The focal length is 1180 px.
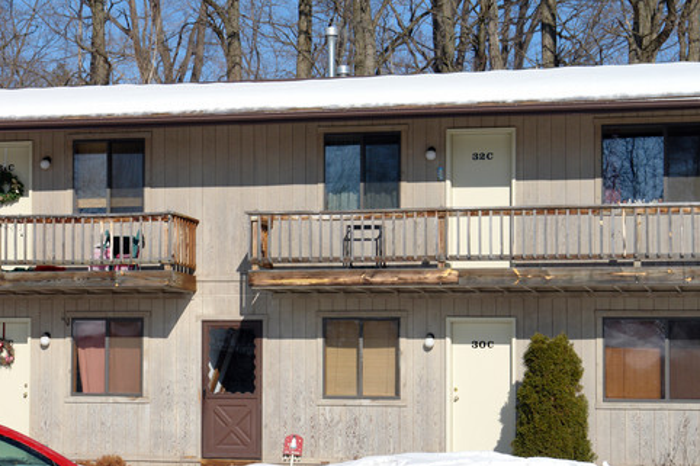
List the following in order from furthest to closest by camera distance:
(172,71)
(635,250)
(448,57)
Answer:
1. (172,71)
2. (448,57)
3. (635,250)

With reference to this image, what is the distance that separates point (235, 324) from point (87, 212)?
128 inches

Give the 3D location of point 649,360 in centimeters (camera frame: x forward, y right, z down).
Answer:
(1789, 454, 194)

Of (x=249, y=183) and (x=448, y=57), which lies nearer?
(x=249, y=183)

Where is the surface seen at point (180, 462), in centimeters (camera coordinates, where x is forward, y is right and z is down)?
(1878, -272, 368)

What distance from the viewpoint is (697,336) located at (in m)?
17.8

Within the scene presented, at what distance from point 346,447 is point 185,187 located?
500 cm

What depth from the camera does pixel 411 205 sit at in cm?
1877

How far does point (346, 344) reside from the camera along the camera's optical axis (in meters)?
18.8

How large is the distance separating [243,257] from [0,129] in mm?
4459

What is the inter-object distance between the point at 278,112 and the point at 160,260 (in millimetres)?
2884

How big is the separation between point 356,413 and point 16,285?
18.6 feet

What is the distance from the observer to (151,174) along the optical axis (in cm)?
1952

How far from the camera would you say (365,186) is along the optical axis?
1895 cm

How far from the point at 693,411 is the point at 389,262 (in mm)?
5038

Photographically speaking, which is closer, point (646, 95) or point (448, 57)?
point (646, 95)

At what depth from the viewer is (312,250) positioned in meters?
18.3

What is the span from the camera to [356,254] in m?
18.2

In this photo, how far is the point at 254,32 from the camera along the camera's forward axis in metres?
37.8

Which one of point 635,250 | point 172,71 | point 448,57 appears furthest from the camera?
point 172,71

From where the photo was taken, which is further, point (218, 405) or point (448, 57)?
point (448, 57)

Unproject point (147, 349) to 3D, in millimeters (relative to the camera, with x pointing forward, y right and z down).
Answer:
(19112, -3306, 1896)

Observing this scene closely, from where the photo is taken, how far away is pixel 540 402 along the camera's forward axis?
17299 millimetres
